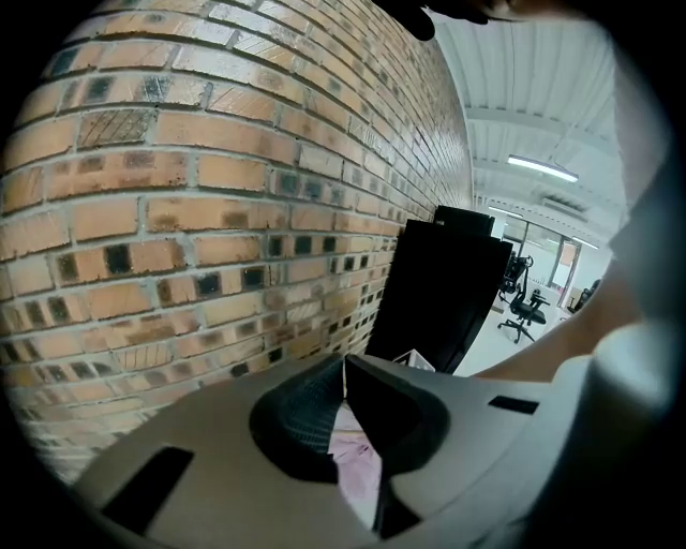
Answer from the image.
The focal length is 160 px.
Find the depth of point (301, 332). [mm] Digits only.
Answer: 441
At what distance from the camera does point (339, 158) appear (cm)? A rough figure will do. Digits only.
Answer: 33
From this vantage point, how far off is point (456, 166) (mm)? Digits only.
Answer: 1232
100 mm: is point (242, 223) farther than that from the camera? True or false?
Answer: True.
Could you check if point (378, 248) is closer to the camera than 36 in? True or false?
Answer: True.
